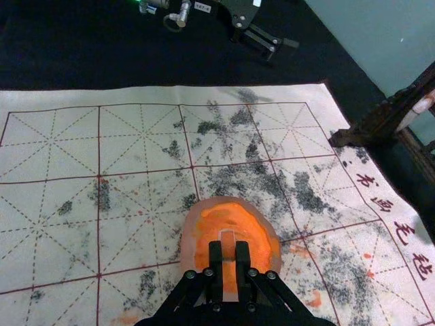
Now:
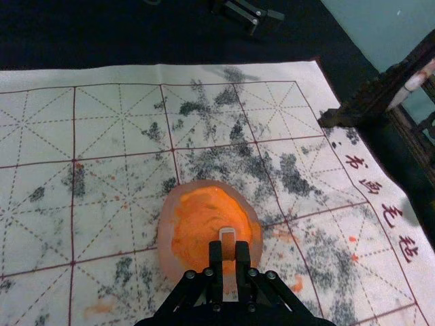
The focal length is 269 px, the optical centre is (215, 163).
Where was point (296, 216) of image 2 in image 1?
[312, 233]
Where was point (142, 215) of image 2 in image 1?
[164, 230]
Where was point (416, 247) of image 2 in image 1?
[431, 265]
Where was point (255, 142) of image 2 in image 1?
[270, 160]
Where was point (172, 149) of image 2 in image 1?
[191, 166]
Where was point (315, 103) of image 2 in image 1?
[325, 124]
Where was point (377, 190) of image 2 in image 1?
[389, 208]
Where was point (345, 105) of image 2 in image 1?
[355, 126]
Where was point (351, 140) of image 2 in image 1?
[361, 159]
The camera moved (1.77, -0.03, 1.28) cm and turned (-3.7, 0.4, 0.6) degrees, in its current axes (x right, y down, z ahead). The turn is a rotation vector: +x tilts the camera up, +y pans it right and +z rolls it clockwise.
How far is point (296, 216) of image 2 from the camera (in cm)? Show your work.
In image 1: (312, 233)
Lens distortion: small
With the camera's turn undone = (312, 233) rotated by (3.7, -0.4, -0.6) degrees = (309, 214)
Shift in x = 309 − 296 = 13 px
Pixels from centre = 309 − 215 = 94 px
Depth = (focal length × move right − pixels from centre × move ahead) ÷ shift = (269 × 1.77 − 94 × 1.28) ÷ 13 = (476.13 − 120.32) ÷ 13 = 355.81 ÷ 13 = 27.4 cm
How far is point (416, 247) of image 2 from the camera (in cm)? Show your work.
In image 1: (431, 265)
Lens distortion: small
With the camera's turn undone = (431, 265) rotated by (3.7, -0.4, -0.6) degrees = (424, 243)
Shift in x = 424 − 416 = 8 px, too small to triangulate
Estimated depth ≈ 27.4 cm
